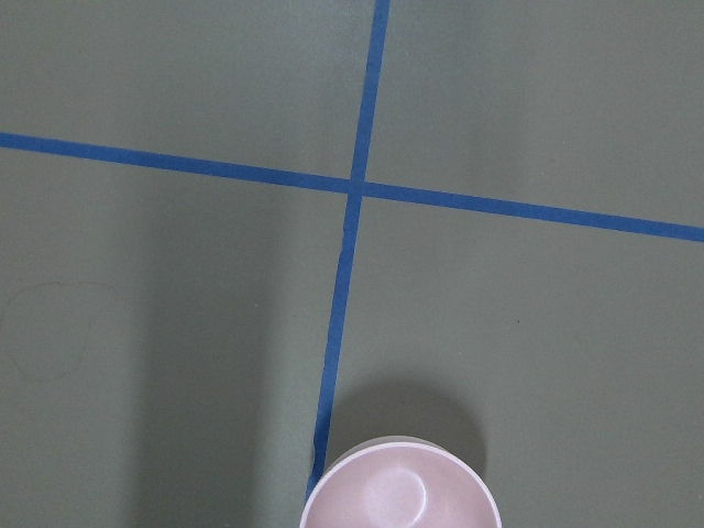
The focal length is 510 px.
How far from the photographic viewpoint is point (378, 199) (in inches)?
13.92

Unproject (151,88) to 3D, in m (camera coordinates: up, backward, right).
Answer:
(0.119, -0.348, -0.138)

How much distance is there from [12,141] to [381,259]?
26.5 cm

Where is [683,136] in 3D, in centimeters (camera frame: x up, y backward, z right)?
(8.9, -35.7, 23.4)

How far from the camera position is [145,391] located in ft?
1.16

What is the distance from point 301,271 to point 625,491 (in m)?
0.28

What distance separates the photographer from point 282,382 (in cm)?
35.5

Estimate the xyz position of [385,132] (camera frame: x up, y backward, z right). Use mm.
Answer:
(90, -353, 23)

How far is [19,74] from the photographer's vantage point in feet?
1.14

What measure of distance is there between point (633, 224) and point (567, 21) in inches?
5.91

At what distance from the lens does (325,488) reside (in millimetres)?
308

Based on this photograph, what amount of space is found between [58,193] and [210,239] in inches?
4.27

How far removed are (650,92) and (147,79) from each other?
35.0cm

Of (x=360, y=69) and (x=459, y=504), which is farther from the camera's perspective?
(x=360, y=69)

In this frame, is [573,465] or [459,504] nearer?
[459,504]

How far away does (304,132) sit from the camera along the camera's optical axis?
0.35 metres

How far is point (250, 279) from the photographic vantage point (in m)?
0.35

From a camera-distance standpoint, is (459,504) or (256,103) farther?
(256,103)

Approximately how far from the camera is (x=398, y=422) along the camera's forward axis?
35.8 centimetres

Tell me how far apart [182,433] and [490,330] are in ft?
0.75

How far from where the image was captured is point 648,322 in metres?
0.36
